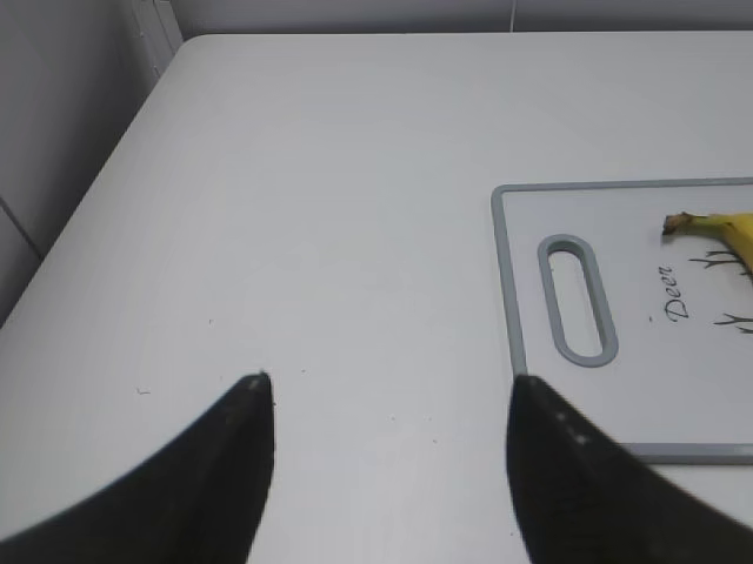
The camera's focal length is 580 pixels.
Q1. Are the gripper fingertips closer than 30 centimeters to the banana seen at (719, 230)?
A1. no

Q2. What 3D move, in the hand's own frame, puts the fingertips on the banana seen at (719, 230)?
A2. right 24.0 centimeters, then down 5.2 centimeters, then forward 30.2 centimeters

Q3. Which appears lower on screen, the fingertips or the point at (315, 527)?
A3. the point at (315, 527)

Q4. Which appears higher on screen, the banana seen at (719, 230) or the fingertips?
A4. the banana seen at (719, 230)

